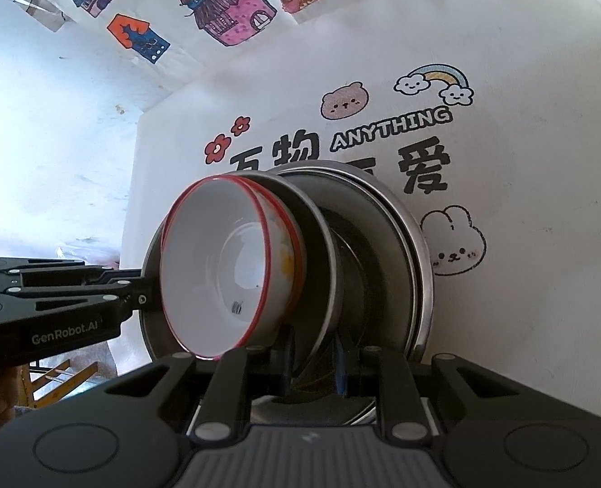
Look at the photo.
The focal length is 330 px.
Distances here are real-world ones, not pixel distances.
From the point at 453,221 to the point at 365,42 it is 7.1 inches.
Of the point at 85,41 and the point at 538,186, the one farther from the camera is the point at 85,41.
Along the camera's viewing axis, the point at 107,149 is 18.8 inches out.
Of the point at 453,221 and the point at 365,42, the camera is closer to the point at 453,221.
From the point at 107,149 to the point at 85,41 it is 9.1 inches.
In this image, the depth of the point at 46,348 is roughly 4.0 inches.
